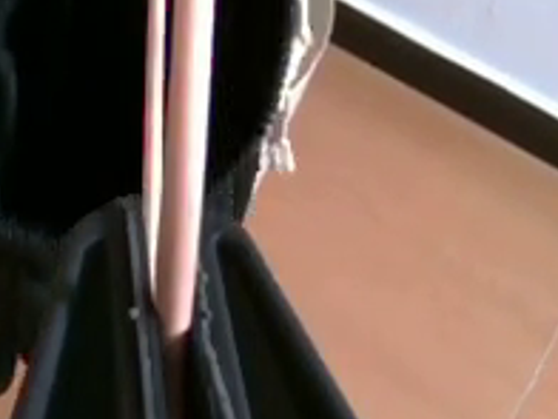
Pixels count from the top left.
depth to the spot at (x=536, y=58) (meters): 1.6
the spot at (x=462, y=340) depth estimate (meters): 1.4
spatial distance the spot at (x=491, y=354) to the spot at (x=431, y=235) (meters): 0.2
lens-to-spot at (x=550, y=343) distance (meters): 1.4
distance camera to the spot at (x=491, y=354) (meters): 1.4
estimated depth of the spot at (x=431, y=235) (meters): 1.5
